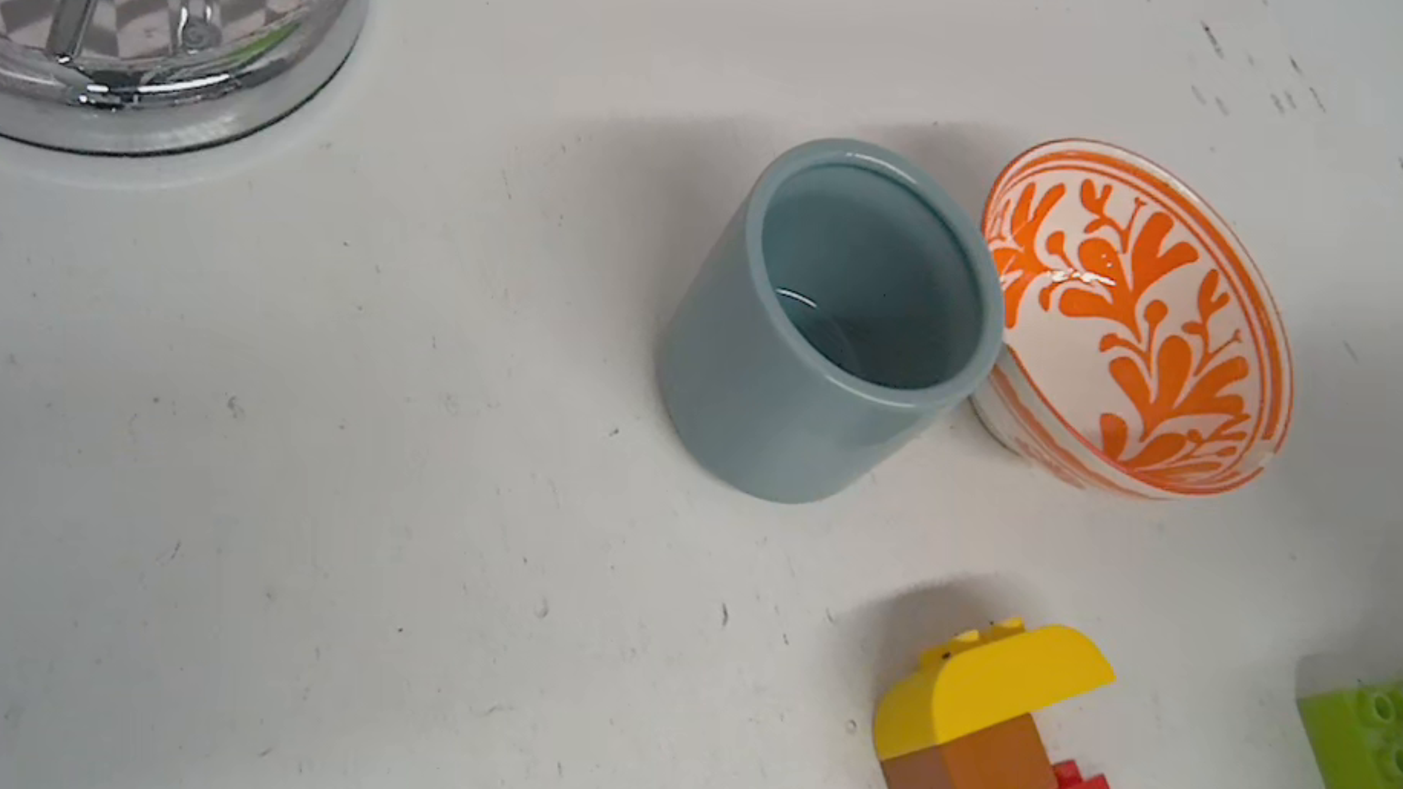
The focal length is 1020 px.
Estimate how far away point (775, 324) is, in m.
0.252
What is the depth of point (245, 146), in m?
0.302
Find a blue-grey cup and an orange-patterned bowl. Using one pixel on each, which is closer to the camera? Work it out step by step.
Blue-grey cup: at (833, 311), depth: about 32.4 cm
Orange-patterned bowl: at (1140, 388), depth: about 35.9 cm
Compare the depths: 32.4 < 35.9
Closer to the camera: blue-grey cup
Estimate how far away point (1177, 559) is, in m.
0.359
